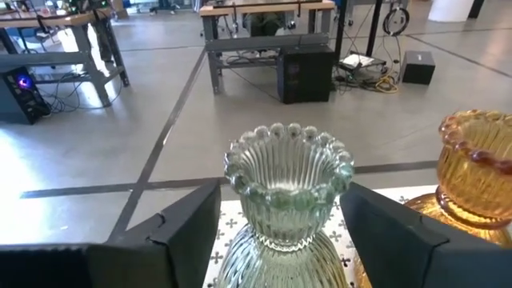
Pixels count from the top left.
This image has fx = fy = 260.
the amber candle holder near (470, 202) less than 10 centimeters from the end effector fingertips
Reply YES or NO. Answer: YES
